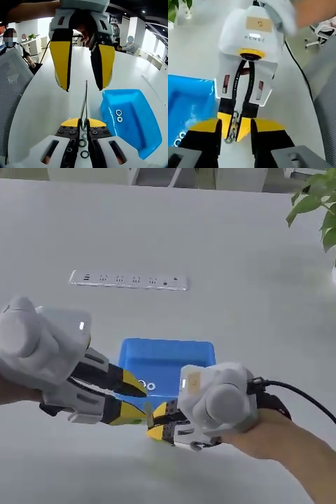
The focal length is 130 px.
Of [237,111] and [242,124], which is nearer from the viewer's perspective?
[242,124]

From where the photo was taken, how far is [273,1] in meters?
0.106

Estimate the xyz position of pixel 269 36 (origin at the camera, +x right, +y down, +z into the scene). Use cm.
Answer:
(1.7, -4.3, 10.8)

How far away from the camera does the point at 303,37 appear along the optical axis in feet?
8.109

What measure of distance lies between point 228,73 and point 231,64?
1.3 centimetres

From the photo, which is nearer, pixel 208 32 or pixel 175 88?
pixel 175 88

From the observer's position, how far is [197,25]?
552mm

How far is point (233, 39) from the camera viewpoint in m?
0.110

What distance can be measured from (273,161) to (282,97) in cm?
25.2

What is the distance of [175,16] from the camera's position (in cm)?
41.1

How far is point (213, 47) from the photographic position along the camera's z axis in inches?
16.60

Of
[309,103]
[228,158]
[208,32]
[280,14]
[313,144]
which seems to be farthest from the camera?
[208,32]

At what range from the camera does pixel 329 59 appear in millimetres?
296

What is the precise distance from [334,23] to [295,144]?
211.3cm

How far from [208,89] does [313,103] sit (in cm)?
29.3

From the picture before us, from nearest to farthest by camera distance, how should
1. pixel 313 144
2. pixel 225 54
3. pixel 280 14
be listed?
pixel 280 14, pixel 225 54, pixel 313 144

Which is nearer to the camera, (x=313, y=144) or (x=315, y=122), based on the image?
(x=313, y=144)

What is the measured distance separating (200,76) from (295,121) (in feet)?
0.870

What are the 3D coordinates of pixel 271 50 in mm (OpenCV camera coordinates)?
(19, -31, 115)

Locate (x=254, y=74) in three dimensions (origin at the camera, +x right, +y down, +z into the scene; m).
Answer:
(0.003, -0.013, 0.175)

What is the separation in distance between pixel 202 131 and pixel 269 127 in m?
0.055

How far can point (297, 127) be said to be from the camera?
251mm

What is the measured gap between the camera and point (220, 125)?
104 millimetres
